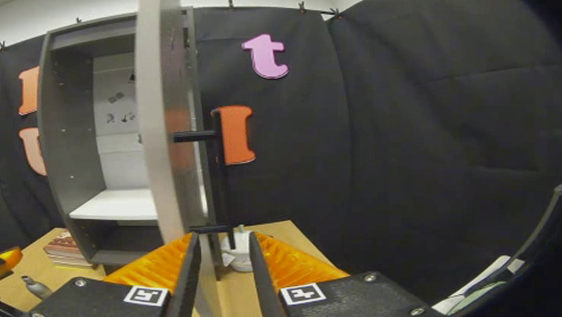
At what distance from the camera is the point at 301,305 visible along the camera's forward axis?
6.1cm

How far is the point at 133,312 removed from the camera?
0.158ft

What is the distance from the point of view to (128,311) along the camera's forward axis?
0.157 ft

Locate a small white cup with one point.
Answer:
(238, 258)

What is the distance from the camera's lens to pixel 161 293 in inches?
2.42

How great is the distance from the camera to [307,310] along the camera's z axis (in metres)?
0.059

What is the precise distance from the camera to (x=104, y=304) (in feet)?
0.154
